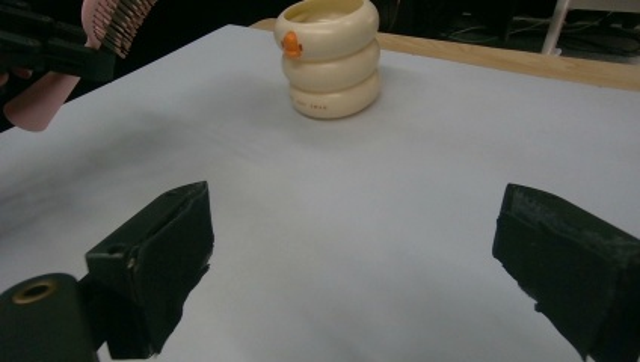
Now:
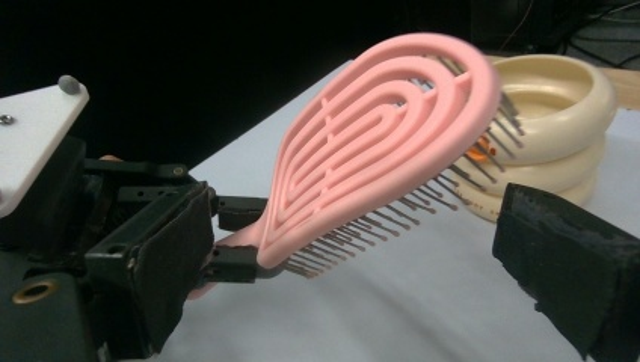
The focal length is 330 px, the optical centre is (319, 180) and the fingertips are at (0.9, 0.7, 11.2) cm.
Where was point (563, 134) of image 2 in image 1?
[345, 33]
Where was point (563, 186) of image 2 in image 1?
[355, 78]
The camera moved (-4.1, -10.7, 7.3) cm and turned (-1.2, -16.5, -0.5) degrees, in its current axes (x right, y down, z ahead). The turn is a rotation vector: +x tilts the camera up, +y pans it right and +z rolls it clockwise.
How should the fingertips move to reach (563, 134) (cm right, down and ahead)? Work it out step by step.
Same point in image 1: (345, 33)
Lens distortion: small
Without the rotation = (345, 33) rotated by (1.2, 16.5, 0.5) degrees = (448, 15)
Shift in y = 15 − 134 = -119 px
Pixels from centre = 15 − 180 = -165 px
Depth = (focal length × move down − pixels from centre × move ahead) / shift = (330 × (-10.7) − (-165) × 7.3) / (-119) = (-3531 − (-1204.5)) / (-119) = -2326.5 / (-119) = 19.6 cm
Right of the camera ≈ 14.7 cm
Down from the camera ≈ -2.8 cm
From the fingertips = (right, down, depth) − fingertips = (14.7, -2.8, 19.6) − (0.9, 0.7, 11.2) = (13.8, -3.5, 8.4) cm
Is that point where the fingertips would close? no
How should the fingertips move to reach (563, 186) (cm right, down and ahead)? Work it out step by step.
Same point in image 1: (355, 78)
Lens distortion: small
Without the rotation = (355, 78) rotated by (1.2, 16.5, 0.5) degrees = (459, 63)
Shift in y = 63 − 186 = -123 px
Pixels from centre = 63 − 180 = -117 px
Depth = (focal length × move down − pixels from centre × move ahead) / shift = (330 × (-10.7) − (-117) × 7.3) / (-123) = (-3531 − (-854.1)) / (-123) = -2676.9 / (-123) = 21.8 cm
Right of the camera ≈ 16.4 cm
Down from the camera ≈ 0.4 cm
From the fingertips = (right, down, depth) − fingertips = (16.4, 0.4, 21.8) − (0.9, 0.7, 11.2) = (15.5, -0.3, 10.6) cm
Is that point where the fingertips would close? no
